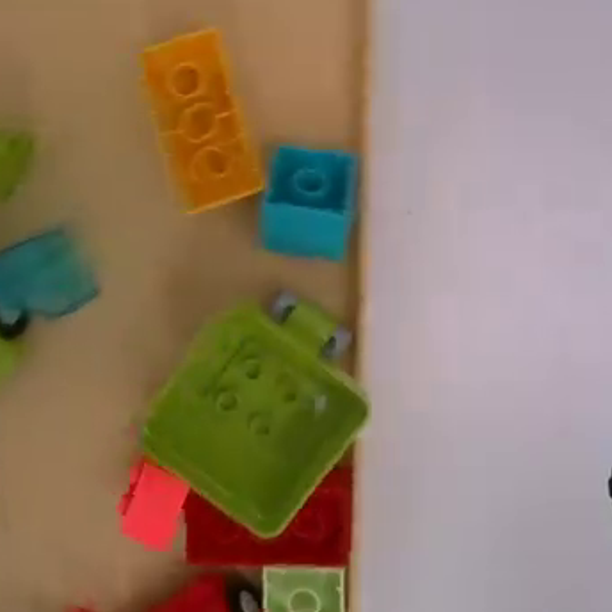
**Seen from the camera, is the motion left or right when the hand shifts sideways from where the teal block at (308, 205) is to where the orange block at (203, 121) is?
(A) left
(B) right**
A

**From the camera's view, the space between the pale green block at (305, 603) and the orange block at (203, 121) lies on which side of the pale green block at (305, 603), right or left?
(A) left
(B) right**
A

